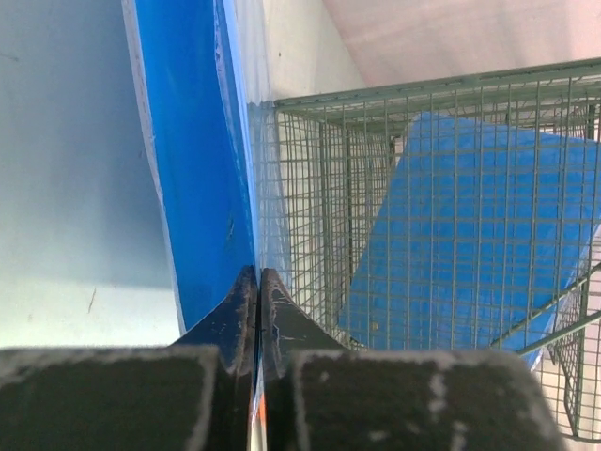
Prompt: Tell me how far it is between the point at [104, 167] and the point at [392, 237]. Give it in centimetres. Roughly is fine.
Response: 28 cm.

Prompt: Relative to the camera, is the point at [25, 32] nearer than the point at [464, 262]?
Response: Yes.

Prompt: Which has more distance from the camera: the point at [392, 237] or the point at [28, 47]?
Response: The point at [392, 237].

